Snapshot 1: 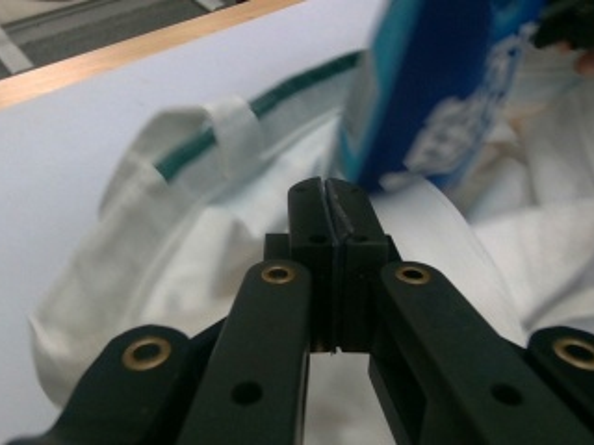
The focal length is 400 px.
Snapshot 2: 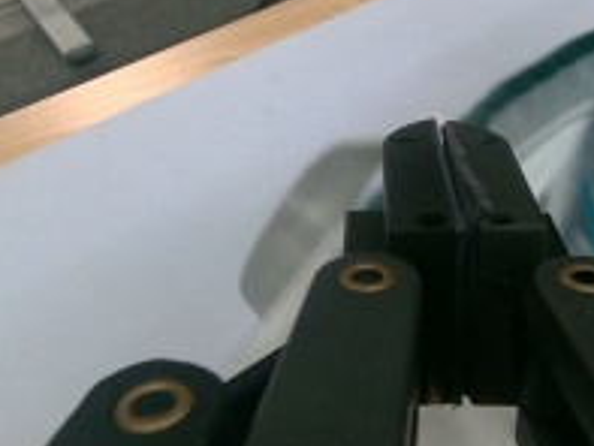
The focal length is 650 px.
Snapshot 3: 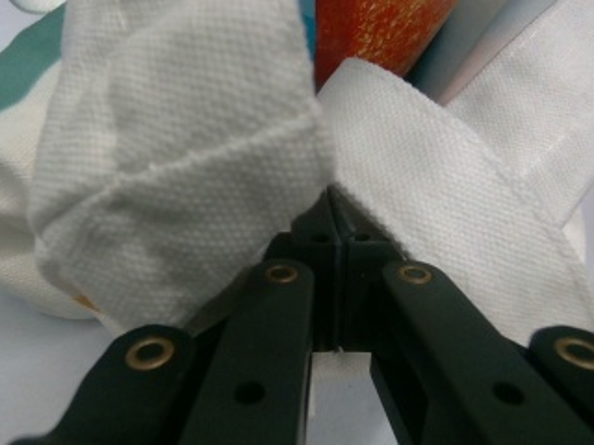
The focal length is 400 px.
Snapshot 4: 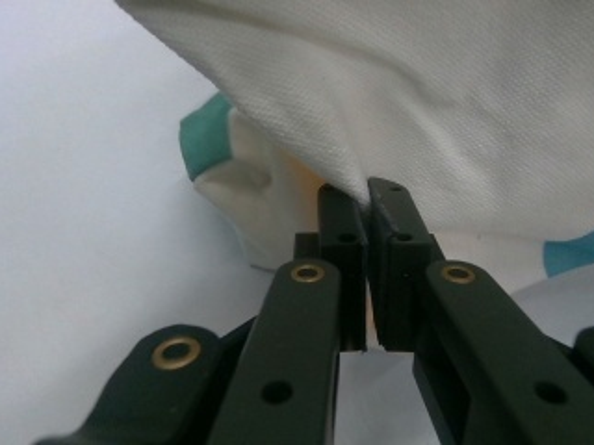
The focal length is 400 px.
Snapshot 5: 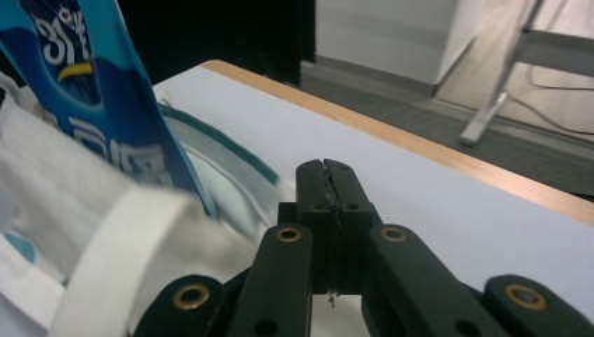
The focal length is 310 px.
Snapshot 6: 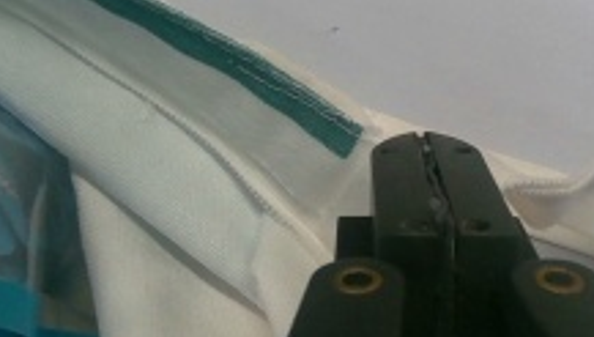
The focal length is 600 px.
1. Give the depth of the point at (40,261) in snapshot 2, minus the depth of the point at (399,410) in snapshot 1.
260 millimeters
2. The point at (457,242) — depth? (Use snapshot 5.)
about 290 millimeters
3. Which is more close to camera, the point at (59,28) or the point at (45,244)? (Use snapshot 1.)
the point at (45,244)
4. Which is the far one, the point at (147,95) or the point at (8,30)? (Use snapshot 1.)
the point at (8,30)
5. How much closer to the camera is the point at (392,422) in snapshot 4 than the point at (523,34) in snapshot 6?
79 millimeters
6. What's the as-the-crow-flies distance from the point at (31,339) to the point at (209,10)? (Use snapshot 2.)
about 1364 millimeters
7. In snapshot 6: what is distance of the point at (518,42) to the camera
about 211 millimeters
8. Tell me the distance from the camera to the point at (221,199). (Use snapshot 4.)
about 144 millimeters
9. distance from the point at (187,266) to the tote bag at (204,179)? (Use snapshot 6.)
about 27 millimeters
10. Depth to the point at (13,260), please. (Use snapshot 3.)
about 111 millimeters
